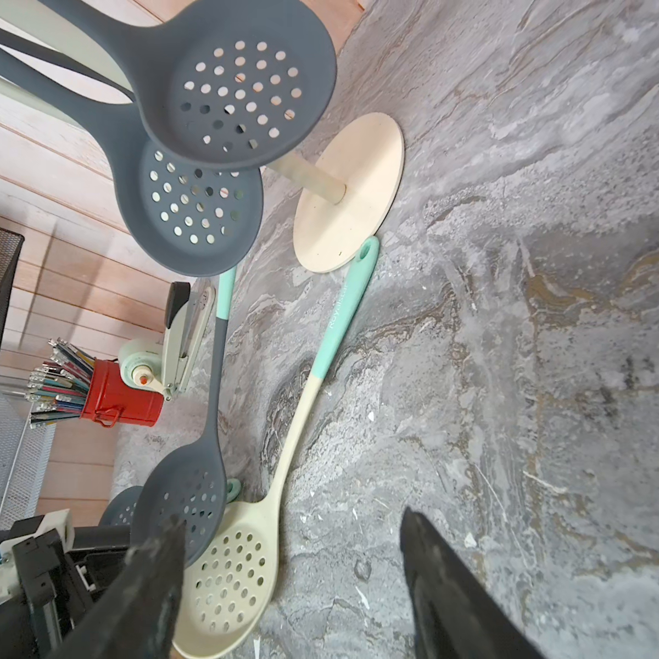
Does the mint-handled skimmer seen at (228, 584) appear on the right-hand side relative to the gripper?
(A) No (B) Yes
(A)
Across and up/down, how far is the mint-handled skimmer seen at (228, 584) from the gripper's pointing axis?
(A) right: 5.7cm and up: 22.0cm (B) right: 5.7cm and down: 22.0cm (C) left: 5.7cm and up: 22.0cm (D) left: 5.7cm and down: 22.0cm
(D)
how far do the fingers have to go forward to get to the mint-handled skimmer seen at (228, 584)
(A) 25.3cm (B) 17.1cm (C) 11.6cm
(C)
